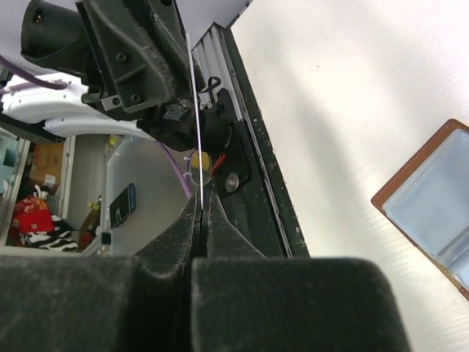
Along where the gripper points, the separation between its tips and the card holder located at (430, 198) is 6.5 cm.
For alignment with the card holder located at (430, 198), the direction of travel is right.
